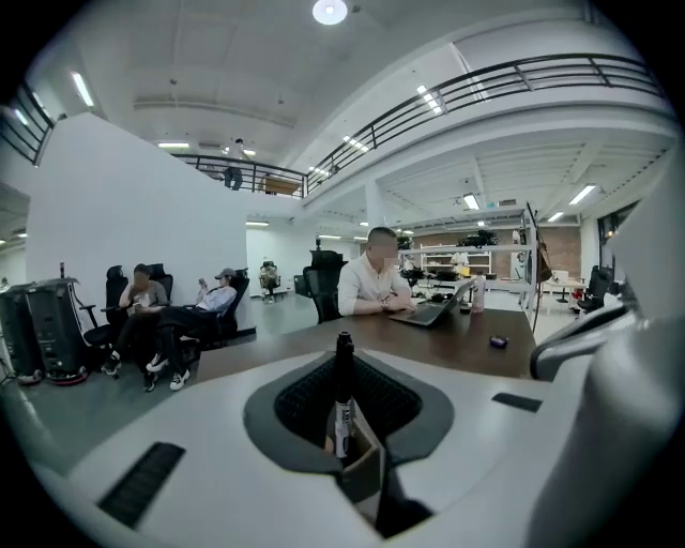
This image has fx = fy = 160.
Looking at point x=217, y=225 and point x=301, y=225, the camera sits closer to point x=217, y=225.
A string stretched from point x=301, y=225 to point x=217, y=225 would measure 3.75 m.
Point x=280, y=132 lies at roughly 4.36 m from the camera.
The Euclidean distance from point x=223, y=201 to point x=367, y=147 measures 2.93 m.
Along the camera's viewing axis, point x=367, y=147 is 2.87 m out.
